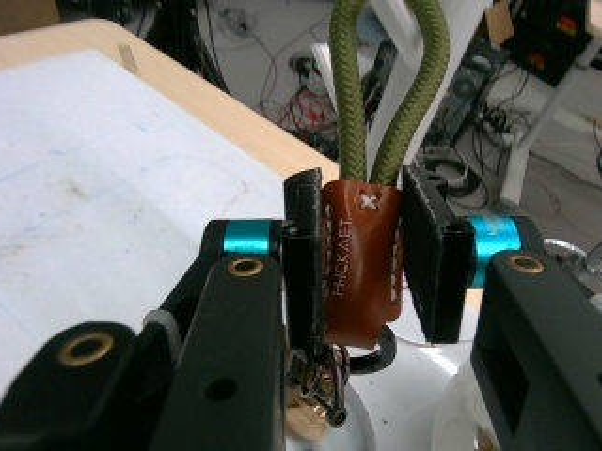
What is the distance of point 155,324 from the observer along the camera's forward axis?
0.232 ft

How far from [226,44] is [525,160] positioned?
1416mm

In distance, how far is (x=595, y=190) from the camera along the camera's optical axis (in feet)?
5.300

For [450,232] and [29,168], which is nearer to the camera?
[450,232]

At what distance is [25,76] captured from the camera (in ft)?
1.287

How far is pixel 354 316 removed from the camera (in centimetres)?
10.3

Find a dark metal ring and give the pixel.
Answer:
[373,357]

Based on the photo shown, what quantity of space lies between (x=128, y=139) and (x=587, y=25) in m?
1.133

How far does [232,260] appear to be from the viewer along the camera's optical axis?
0.255ft

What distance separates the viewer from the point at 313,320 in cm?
9.1

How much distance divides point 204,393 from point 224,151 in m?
0.337

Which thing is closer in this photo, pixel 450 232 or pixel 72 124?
pixel 450 232

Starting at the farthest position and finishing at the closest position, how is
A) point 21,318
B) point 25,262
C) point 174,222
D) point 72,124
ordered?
1. point 72,124
2. point 174,222
3. point 25,262
4. point 21,318

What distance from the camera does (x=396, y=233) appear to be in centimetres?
10.5

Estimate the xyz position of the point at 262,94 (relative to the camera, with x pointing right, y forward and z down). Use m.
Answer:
(-0.156, 1.700, -0.540)

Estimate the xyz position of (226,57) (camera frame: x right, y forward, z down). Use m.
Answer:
(-0.329, 1.848, -0.753)

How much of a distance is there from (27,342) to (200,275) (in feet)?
0.670

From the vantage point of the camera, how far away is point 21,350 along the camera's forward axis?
23.0 cm
